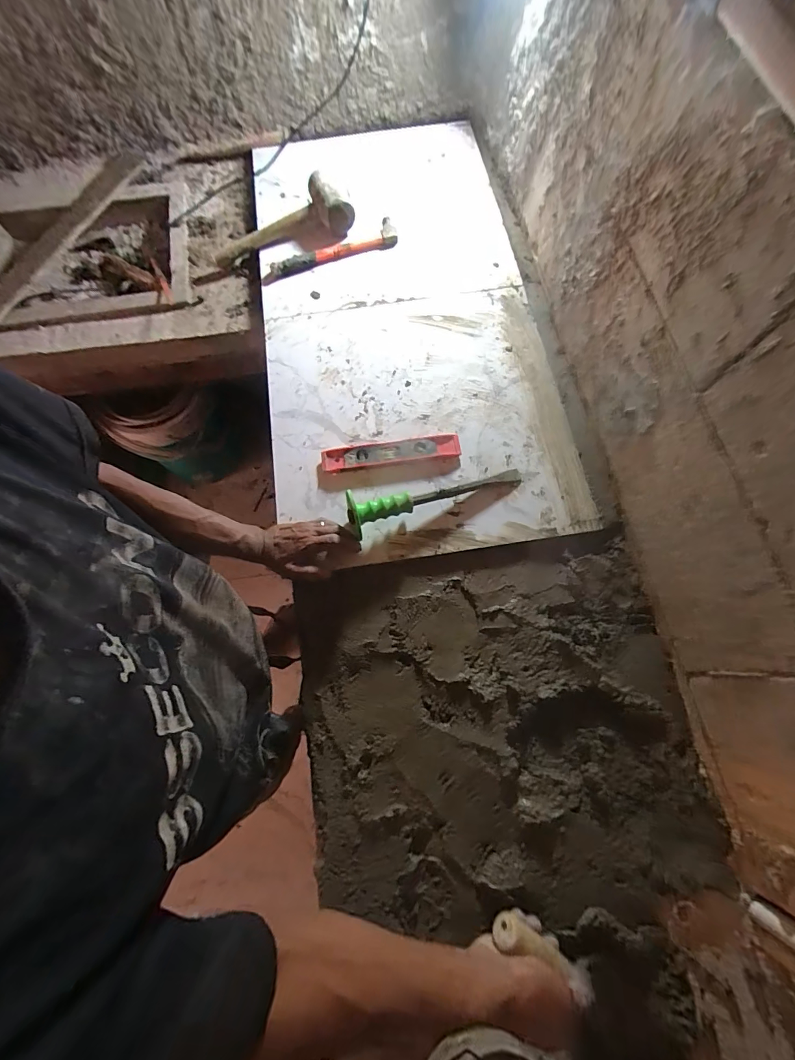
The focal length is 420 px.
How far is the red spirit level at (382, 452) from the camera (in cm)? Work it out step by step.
Opposite edges: (320, 462), (459, 444)
Actual size ≈ 23.1 cm
Size in pixels = √((459 - 320)² + (462 - 444)²) = 140 px
Depth = focal length × actual size / size in pixels = 420 × 23.1 / 140 = 69.3 cm
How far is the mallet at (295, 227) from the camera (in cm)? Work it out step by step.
Opposite edges: (220, 269), (326, 181)
Actual size ≈ 27.2 cm
Size in pixels = √((326 - 220)² + (269 - 181)²) = 138 px
Depth = focal length × actual size / size in pixels = 420 × 27.2 / 138 = 82.8 cm
